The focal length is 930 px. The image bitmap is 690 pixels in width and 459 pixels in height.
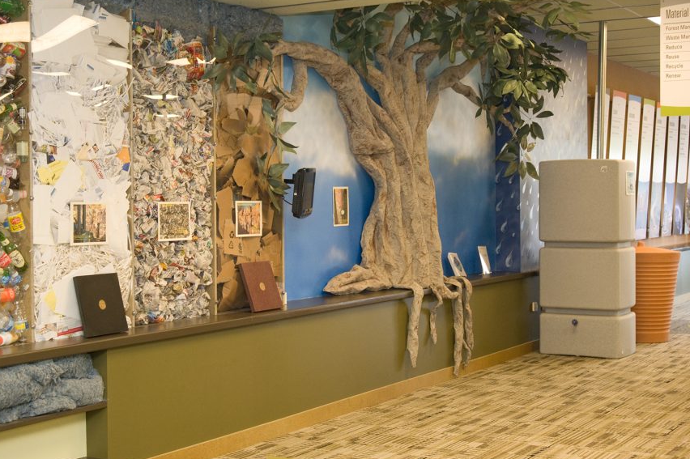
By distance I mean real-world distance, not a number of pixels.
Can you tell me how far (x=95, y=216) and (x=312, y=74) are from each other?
2192 millimetres

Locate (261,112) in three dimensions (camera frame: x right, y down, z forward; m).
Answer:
(-0.53, -0.74, 5.95)

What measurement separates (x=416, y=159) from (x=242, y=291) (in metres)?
1.94

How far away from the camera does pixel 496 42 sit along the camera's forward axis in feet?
22.2

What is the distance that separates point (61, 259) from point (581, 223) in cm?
485

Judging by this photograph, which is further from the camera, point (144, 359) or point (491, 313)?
point (491, 313)

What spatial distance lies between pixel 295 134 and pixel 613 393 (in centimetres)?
298

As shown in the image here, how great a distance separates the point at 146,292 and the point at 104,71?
1.23 metres

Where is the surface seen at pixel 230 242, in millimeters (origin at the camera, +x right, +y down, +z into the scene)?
(-710, 80, 5791)

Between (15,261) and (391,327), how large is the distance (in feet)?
9.70

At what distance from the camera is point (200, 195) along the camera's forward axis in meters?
5.55

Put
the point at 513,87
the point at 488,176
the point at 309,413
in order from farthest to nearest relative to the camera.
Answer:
the point at 488,176
the point at 513,87
the point at 309,413

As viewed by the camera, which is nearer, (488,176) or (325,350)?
(325,350)

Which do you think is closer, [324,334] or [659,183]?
[324,334]

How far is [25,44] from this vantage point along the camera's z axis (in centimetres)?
449

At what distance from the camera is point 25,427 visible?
14.2 feet

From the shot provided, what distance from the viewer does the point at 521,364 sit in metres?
8.04

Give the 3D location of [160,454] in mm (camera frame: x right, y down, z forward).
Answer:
(-954, 1165, 4853)

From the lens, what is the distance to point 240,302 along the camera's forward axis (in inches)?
231

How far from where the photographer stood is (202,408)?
5.11 m

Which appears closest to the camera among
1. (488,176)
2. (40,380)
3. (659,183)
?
(40,380)

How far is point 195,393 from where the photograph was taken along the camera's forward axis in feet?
16.6

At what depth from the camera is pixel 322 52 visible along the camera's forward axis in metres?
6.25
